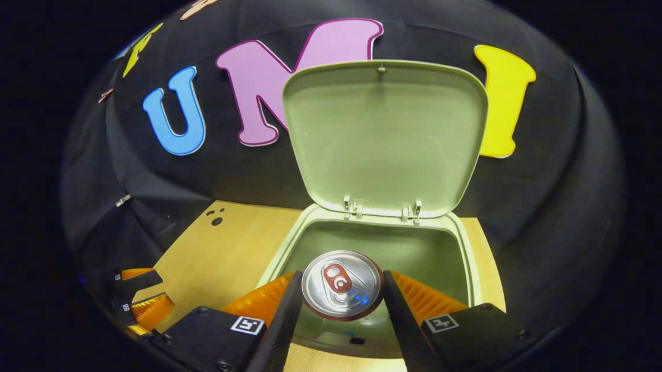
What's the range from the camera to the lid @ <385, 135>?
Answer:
Approx. 16.8cm
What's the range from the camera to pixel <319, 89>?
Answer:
Approx. 15.1cm
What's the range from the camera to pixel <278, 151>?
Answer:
Approx. 43.8cm
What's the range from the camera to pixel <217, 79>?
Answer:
Approx. 30.9cm
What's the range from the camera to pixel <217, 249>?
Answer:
Approx. 53.2cm
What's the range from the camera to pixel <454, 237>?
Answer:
Approx. 17.6cm
